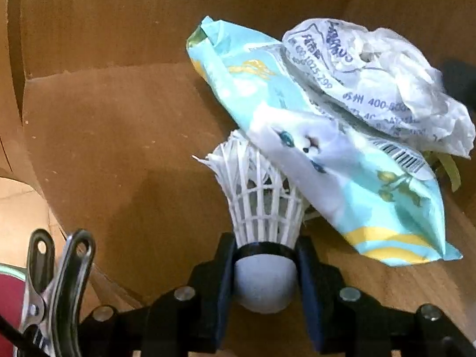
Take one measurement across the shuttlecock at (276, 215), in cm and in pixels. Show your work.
Actual size ≈ 3.6 cm
Edges: (233, 228), (307, 207)
Size in pixels = sqrt((307 - 233)^2 + (228 - 207)^2) = 77 px
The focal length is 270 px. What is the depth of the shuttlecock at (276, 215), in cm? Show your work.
Distance from the camera = focal length * actual size / size in pixels = 270 * 3.6 / 77 = 12.6 cm
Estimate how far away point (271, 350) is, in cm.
10.1
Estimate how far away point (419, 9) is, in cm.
25.0
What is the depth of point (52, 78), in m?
0.162
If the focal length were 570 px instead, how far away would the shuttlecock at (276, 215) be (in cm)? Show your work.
Distance from the camera = focal length * actual size / size in pixels = 570 * 3.6 / 77 = 26.6 cm
